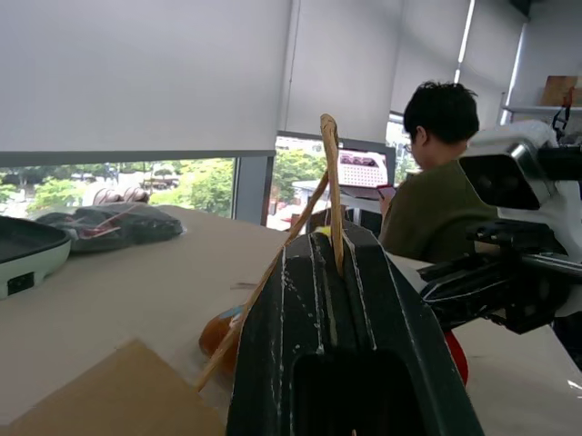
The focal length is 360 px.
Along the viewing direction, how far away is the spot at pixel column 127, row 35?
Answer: 84.1 cm
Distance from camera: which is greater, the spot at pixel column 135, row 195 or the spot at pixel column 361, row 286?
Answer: The spot at pixel column 135, row 195
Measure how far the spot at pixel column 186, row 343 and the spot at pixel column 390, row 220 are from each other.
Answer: 67.2 cm
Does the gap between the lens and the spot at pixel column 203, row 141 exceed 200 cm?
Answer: No
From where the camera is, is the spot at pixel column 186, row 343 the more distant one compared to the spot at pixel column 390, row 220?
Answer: No
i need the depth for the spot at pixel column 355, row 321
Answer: 6.0 cm
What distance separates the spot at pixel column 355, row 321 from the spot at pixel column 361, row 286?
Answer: 0.7 cm
